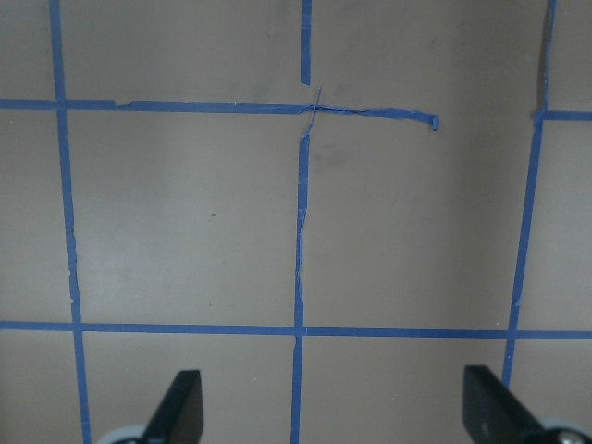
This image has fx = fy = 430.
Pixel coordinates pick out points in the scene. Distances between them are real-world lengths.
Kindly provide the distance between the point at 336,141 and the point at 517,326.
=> It's about 28.5 cm.
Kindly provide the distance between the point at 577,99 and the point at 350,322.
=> It's about 32.4 cm.
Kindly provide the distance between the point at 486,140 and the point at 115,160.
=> It's about 37.5 cm.
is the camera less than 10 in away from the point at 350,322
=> No
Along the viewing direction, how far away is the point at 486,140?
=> The depth is 43.3 cm.
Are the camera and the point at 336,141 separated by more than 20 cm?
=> Yes
